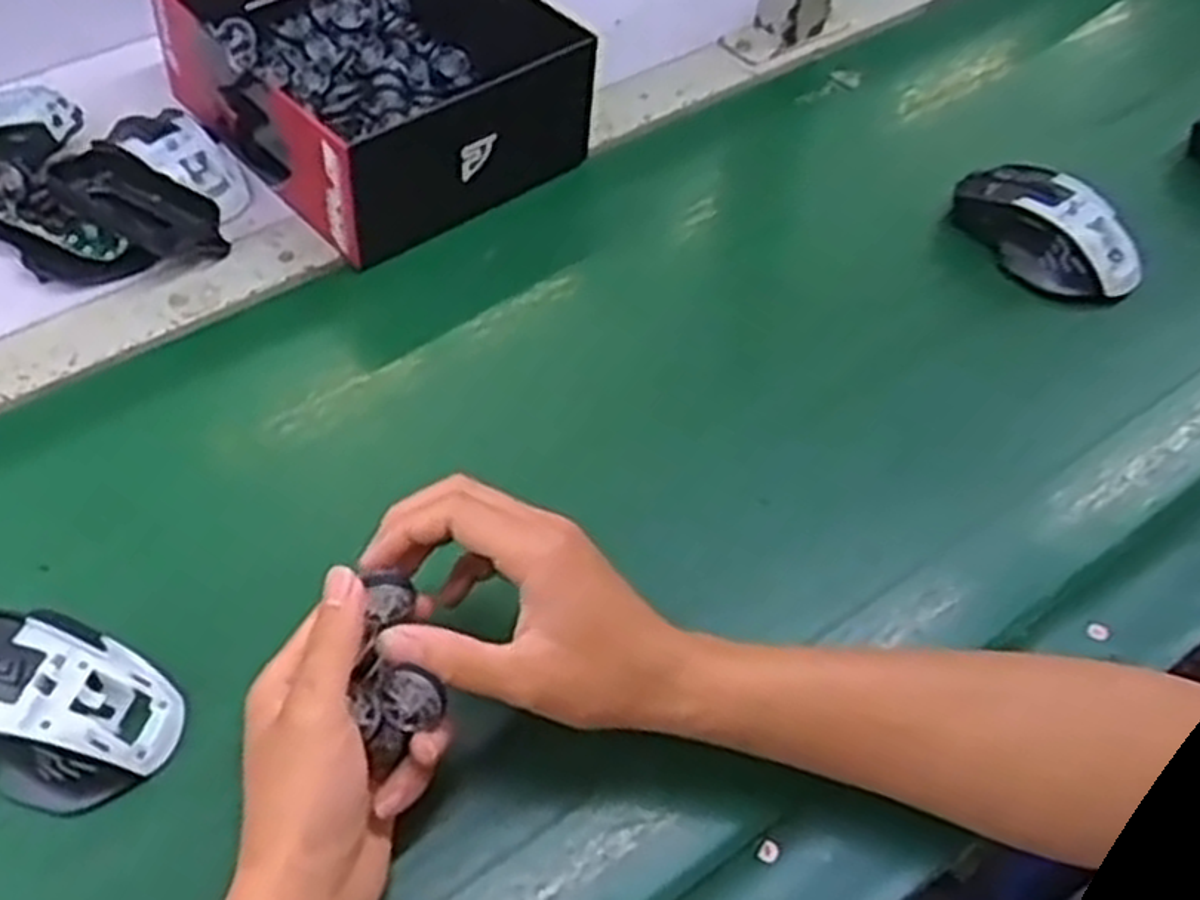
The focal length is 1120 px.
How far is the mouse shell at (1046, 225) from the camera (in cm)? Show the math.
Edge pixels: (985, 168), (1122, 299)
Actual size ≈ 11.5 cm
Apparent size = √((1122 - 985)² + (299 - 168)²) = 190 px
Depth = focal length × actual size / apparent size = 1120 × 11.5 / 190 = 67.8 cm
